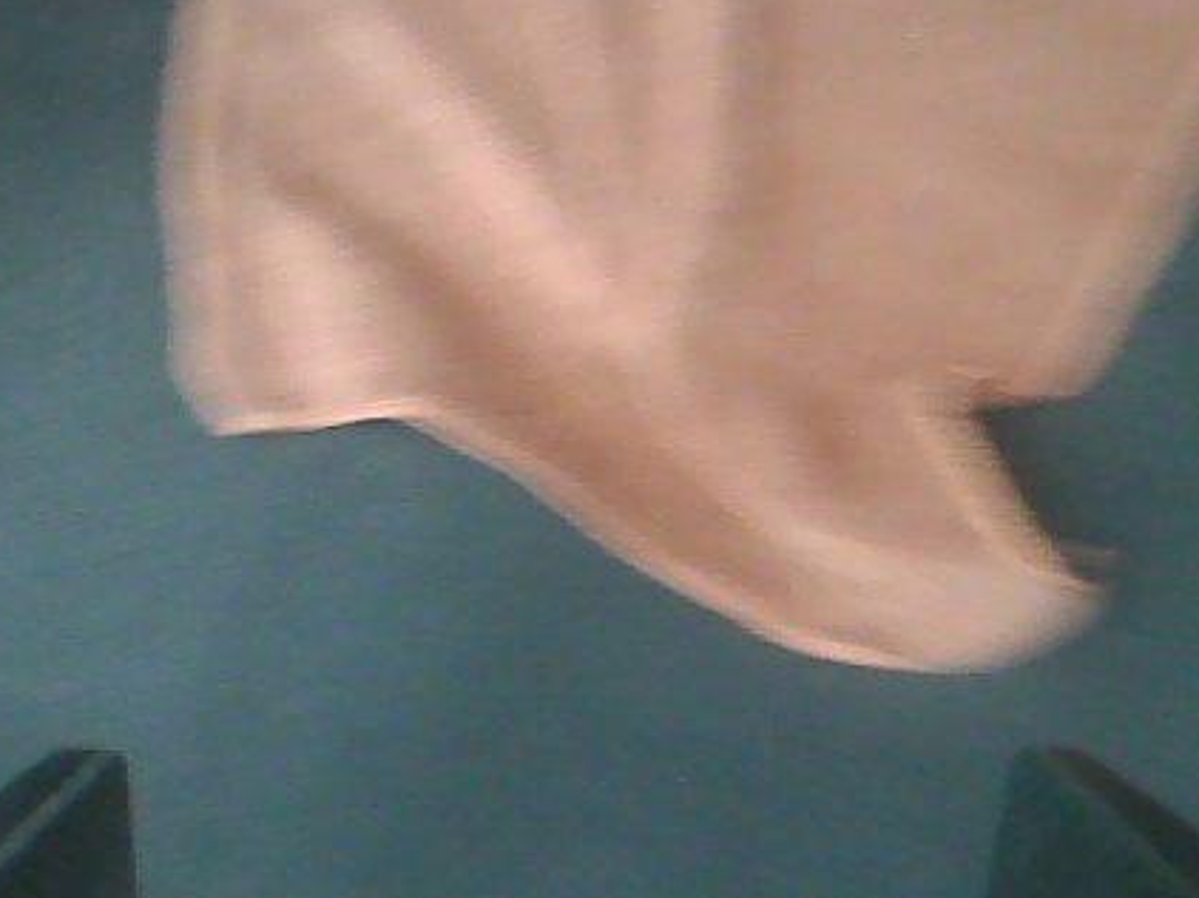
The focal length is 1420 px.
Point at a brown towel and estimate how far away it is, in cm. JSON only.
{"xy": [677, 177], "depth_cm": 42.0}
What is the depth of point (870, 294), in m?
0.41
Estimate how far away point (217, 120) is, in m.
0.46
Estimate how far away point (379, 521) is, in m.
0.44
